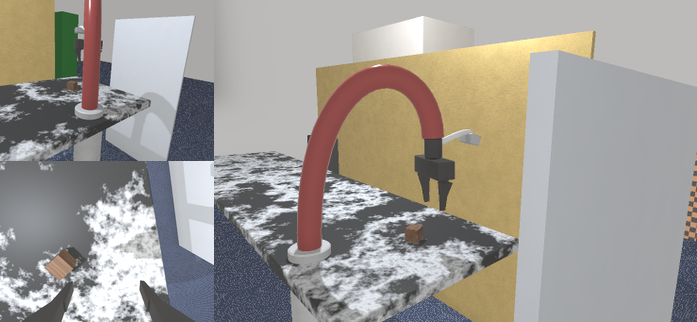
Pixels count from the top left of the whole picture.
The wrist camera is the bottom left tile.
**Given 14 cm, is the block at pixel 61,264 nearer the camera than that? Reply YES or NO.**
NO

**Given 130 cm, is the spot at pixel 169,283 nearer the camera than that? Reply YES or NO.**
YES

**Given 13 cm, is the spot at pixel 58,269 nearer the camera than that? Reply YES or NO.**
NO

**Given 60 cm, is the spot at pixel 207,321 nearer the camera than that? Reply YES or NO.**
NO

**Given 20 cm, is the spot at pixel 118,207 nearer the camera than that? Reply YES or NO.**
NO

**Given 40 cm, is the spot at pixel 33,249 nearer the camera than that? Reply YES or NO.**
YES

